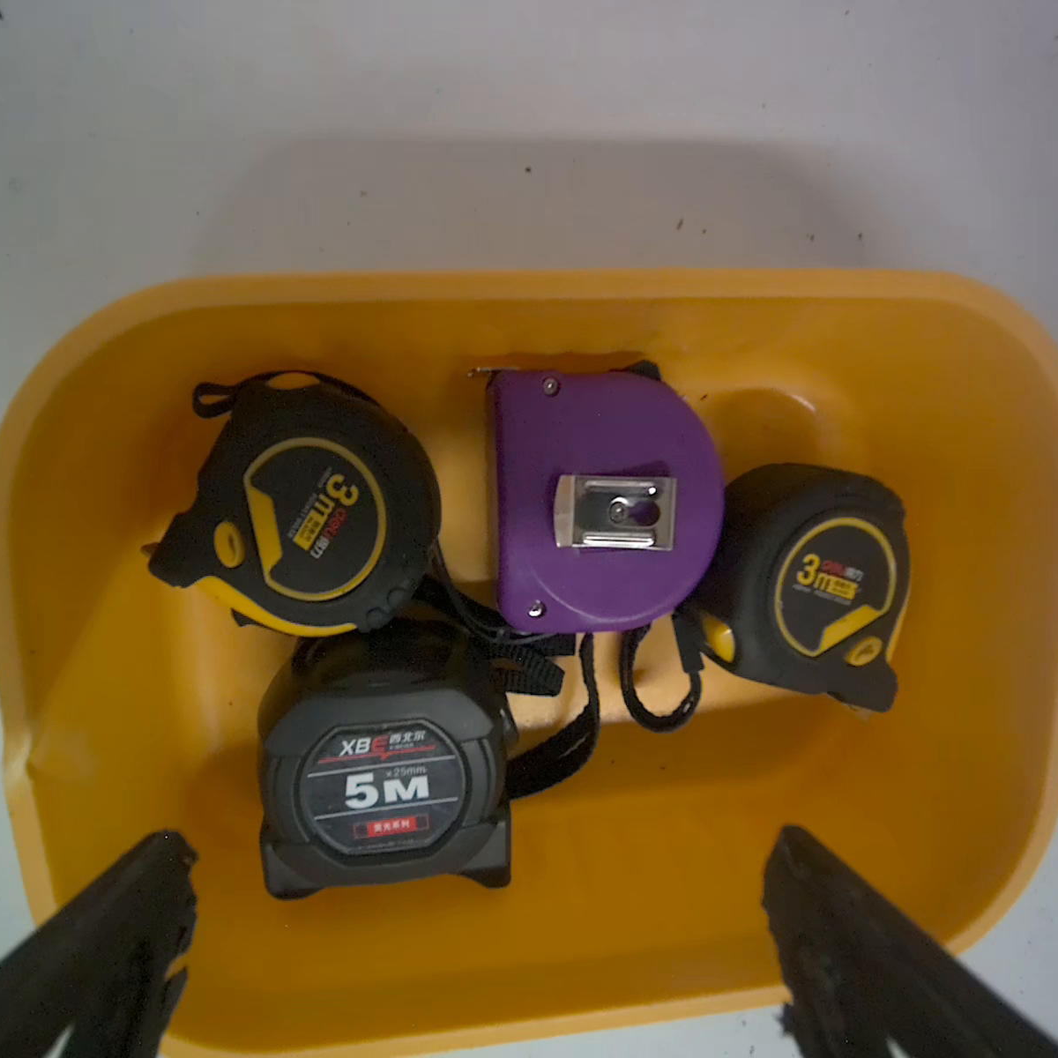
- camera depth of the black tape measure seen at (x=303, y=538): 0.150 metres
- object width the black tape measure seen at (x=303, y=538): 0.061 metres
